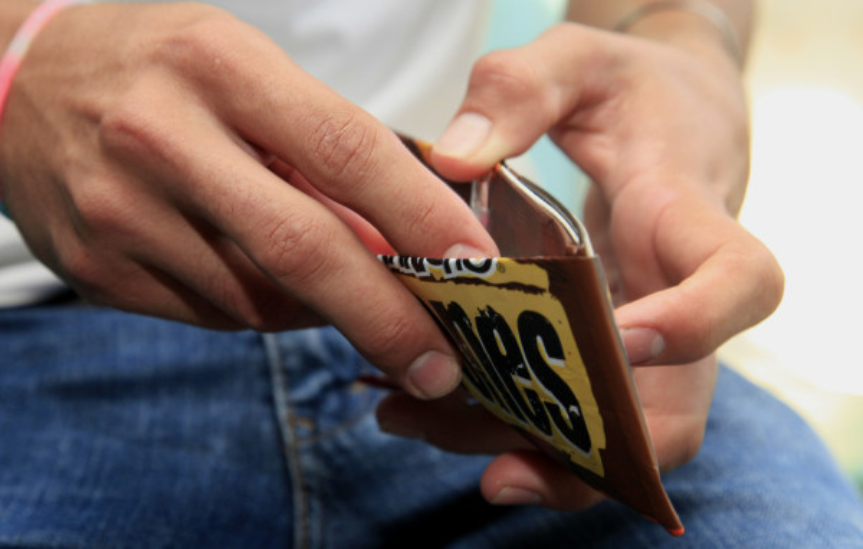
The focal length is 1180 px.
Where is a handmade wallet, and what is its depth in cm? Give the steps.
Position in the image: (544, 337)
Edges: (409, 138), (670, 532)
Span in pixels = √((670 − 409)² + (532 − 138)²) = 473 px
True span ≈ 10.5 cm
Distance = focal length × true span ÷ span in pixels = 1180 × 10.5 ÷ 473 = 26.2 cm
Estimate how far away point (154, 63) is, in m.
0.292
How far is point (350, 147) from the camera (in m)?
0.277
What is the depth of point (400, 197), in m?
0.278
